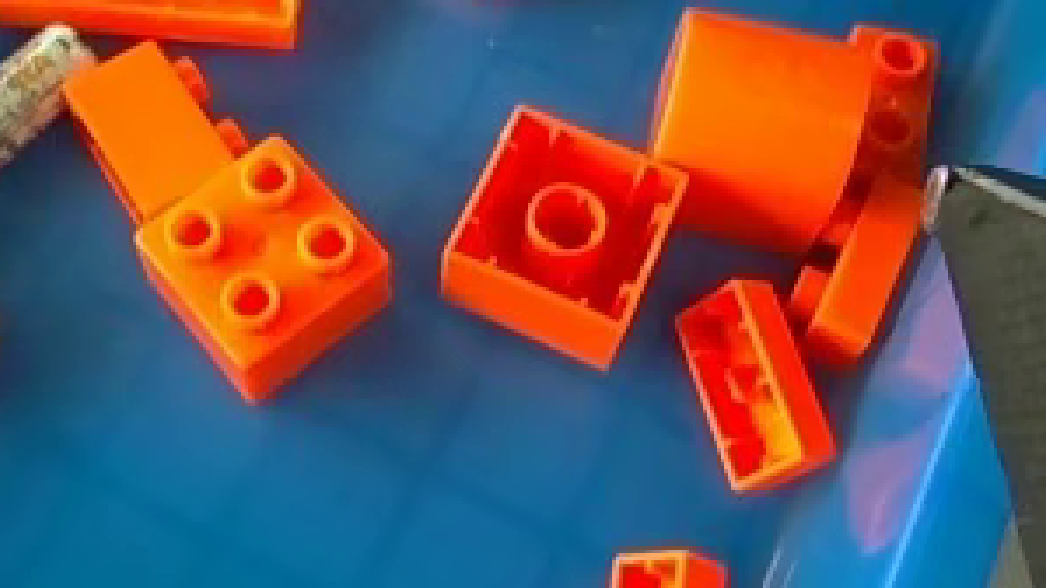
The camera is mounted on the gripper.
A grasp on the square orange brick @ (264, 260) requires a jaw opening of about 0.031 m.
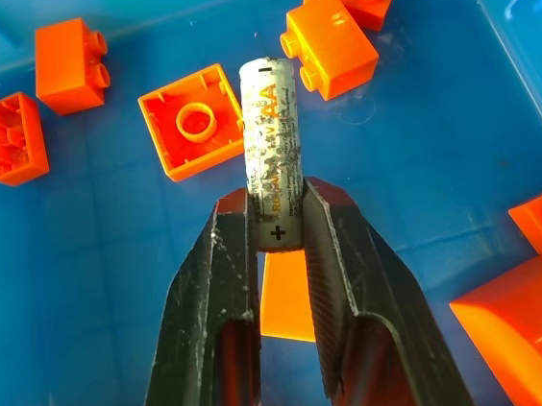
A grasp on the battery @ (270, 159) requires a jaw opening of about 0.014 m.
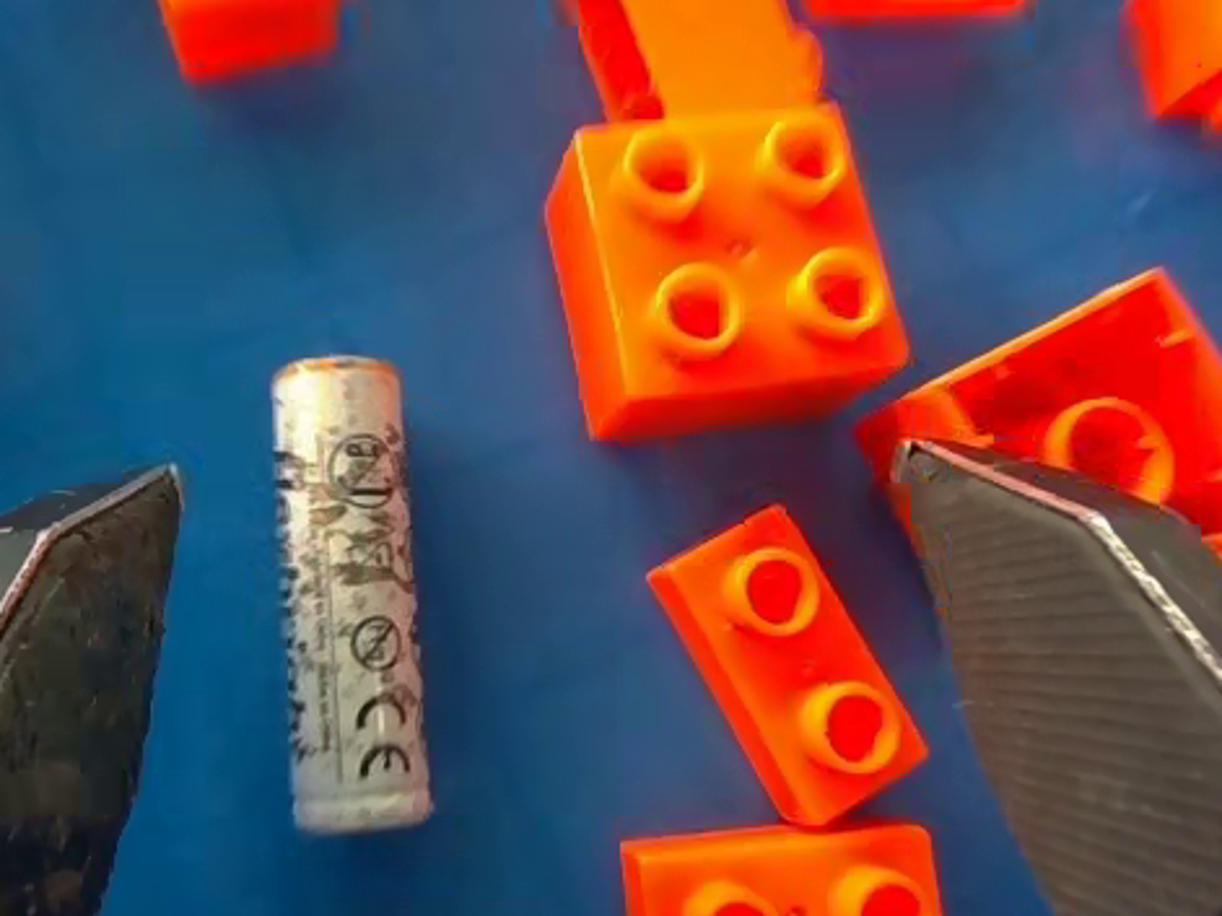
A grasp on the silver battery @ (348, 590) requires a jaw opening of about 0.013 m.
